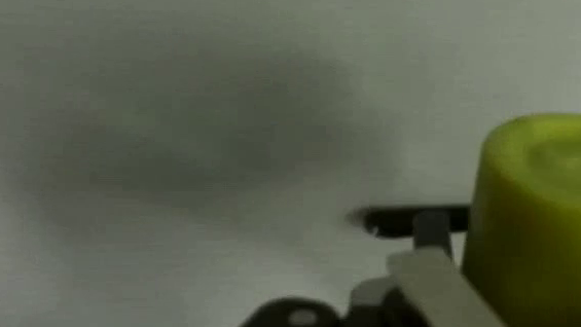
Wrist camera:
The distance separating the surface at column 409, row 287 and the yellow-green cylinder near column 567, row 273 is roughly 0.03 m.
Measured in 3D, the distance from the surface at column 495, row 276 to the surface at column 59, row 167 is 0.27 m.
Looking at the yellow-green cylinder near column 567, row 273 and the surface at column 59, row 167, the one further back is the surface at column 59, row 167.
